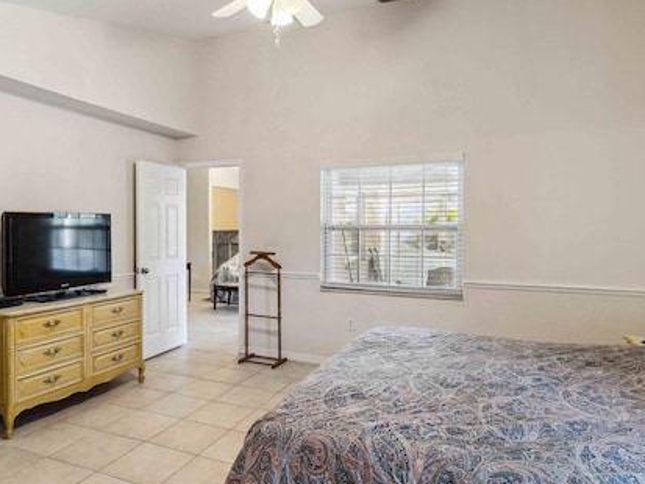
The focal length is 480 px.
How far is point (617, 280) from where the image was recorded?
13.0 feet

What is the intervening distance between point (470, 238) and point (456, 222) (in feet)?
0.70

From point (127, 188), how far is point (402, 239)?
9.10 ft

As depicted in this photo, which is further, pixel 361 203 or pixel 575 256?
pixel 361 203

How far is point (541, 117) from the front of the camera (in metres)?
4.08

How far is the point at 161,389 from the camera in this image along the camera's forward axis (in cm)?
401

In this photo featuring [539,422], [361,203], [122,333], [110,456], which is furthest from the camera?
[361,203]

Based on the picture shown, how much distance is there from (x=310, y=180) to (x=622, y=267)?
2.69m

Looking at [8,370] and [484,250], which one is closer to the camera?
[8,370]

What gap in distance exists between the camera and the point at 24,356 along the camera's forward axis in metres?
3.05

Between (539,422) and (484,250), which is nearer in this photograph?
(539,422)

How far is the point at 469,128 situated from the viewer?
430 cm

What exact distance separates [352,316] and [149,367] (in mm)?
2080

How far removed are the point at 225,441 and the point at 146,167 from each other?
2929 millimetres

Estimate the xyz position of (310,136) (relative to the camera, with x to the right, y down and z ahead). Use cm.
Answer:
(-15, -106, 482)

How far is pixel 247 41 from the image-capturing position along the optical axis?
5.00m

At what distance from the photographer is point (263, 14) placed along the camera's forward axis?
3078 mm

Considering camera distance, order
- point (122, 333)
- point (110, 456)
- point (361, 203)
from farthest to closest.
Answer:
point (361, 203) → point (122, 333) → point (110, 456)

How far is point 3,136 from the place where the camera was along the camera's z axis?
3.41 meters

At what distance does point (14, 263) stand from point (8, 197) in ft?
1.90

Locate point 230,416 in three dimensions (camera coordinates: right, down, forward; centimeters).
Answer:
(-70, 130, 352)

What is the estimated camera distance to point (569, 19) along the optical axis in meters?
3.99

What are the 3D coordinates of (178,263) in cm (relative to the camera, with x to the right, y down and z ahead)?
(-165, 24, 532)
